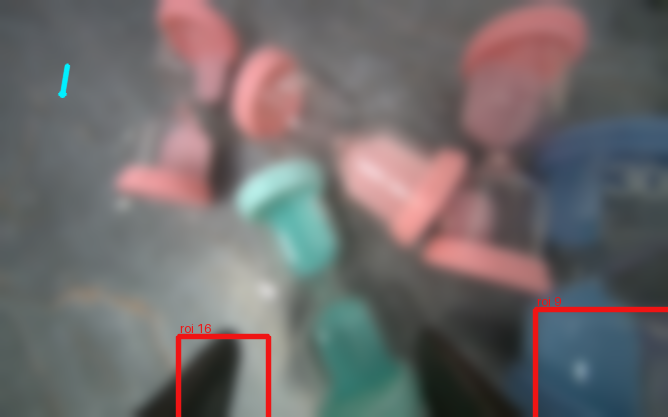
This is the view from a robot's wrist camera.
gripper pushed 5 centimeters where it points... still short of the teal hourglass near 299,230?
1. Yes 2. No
2
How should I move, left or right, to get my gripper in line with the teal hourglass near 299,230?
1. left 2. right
1
